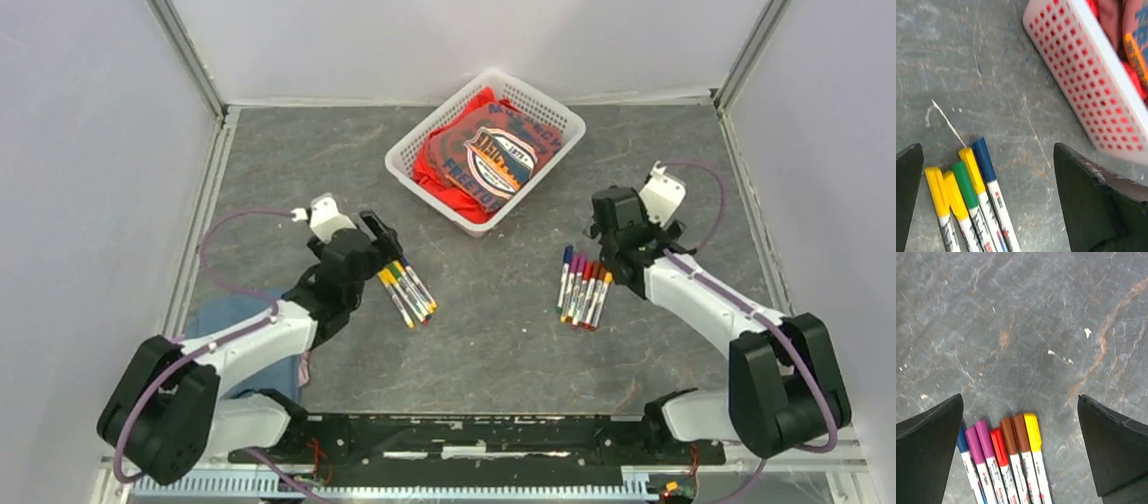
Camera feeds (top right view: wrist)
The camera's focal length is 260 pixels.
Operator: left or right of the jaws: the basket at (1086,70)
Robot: right
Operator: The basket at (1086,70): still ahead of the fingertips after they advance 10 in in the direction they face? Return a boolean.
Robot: false
